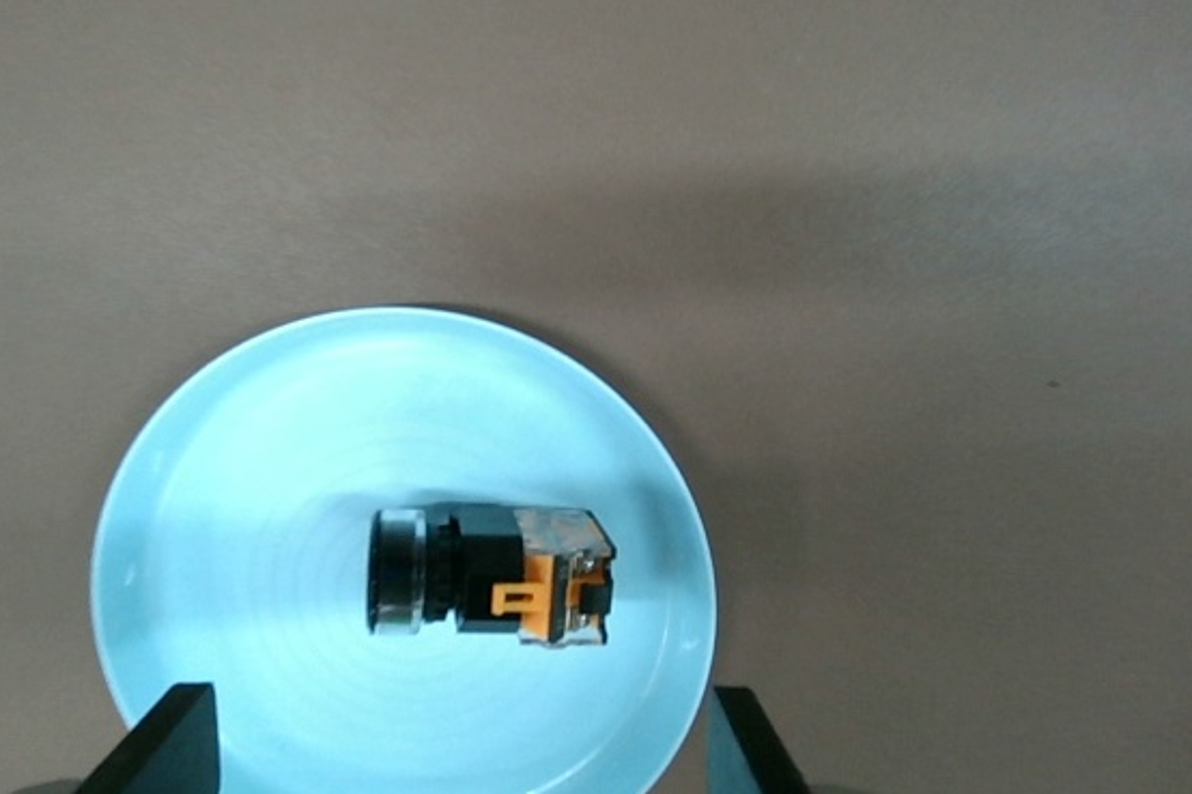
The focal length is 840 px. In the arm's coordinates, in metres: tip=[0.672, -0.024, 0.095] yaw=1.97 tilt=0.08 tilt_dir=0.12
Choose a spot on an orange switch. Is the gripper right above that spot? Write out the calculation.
Orange switch: at (513, 579)
Going straight down, the gripper lands at: (480, 614)
Gap right in the picture ≈ 0.009 m
Gap up in the picture ≈ 0.008 m
Picture right, in the arm's axes = (cos(yaw), sin(yaw)) = (cos(1.97), sin(1.97)) = (-0.389, 0.921)
Picture up, in the arm's axes = (-sin(yaw), cos(yaw)) = (-0.921, -0.389)
Move = gap right × picture right + gap up × picture up = 0.009 × (-0.389, 0.921) + 0.008 × (-0.921, -0.389) = (-0.011, 0.005) m
New position = tip + move = (0.672, -0.024) + (-0.011, 0.005) = (0.661, -0.019) m
Distance to move = √((-0.011)² + 0.005²) = 0.012 m
Lined up (within 0.02 m)? 0.012 < 0.02, so yes
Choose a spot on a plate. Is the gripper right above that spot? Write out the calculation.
Plate: at (272, 493)
Going straight down, the gripper lands at: (480, 614)
Gap right in the picture ≈ -0.065 m
Gap up in the picture ≈ 0.024 m
Picture right, in the arm's axes = (cos(yaw), sin(yaw)) = (cos(1.97), sin(1.97)) = (-0.389, 0.921)
Picture up, in the arm's axes = (-sin(yaw), cos(yaw)) = (-0.921, -0.389)
Move = gap right × picture right + gap up × picture up = -0.065 × (-0.389, 0.921) + 0.024 × (-0.921, -0.389) = (0.003, -0.069) m
New position = tip + move = (0.672, -0.024) + (0.003, -0.069) = (0.675, -0.093) m
Distance to move = √(0.003² + (-0.069)²) = 0.069 m
Lined up (within 0.02 m)? 0.069 ≥ 0.02, so no
